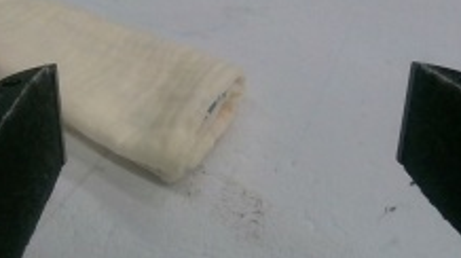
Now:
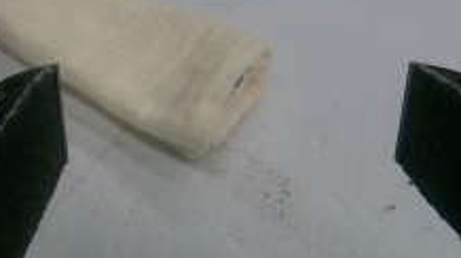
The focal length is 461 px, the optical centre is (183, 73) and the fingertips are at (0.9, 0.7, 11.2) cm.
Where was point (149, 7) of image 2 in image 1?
[127, 37]
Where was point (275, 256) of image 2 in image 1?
out of view
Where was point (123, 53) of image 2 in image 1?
[102, 82]
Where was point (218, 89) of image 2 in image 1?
[193, 115]
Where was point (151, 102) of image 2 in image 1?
[130, 128]
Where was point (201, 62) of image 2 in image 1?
[177, 89]
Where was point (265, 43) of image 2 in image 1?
[238, 70]
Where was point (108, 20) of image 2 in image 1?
[88, 49]
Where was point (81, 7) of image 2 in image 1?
[61, 37]
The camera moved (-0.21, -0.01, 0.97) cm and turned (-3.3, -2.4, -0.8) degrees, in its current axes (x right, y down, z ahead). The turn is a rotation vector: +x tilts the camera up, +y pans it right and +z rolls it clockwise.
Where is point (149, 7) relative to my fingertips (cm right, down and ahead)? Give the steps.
In image 1: (127, 37)
Lens distortion: small
Corrected for the turn = (127, 37) rotated by (3.3, 2.4, 0.8) degrees = (147, 10)
Parallax in y = 10 - 7 = 3 px, too small to triangulate
Depth: about 23.8 cm
Right of the camera = (x - centre x) * depth / focal length = (149 - 183) * 23.8 / 461 = -1.8 cm
Down from the camera = (y - centre y) * depth / focal length = (7 - 73) * 23.8 / 461 = -3.4 cm
Offset = (right, down, depth) - fingertips = (-1.8, -3.4, 23.8) - (0.9, 0.7, 11.2) = (-2.7, -4.1, 12.6) cm
Between the fingers? no
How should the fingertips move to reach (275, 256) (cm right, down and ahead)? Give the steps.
In image 1: out of view, so can't triangulate
Depth: about 16.7 cm
Right of the camera = (x - centre x) * depth / focal length = (275 - 183) * 16.7 / 461 = 3.3 cm
Down from the camera = (y - centre y) * depth / focal length = (256 - 73) * 16.7 / 461 = 6.6 cm
Offset = (right, down, depth) - fingertips = (3.3, 6.6, 16.7) - (0.9, 0.7, 11.2) = (2.4, 5.9, 5.5) cm
Between the fingers? no
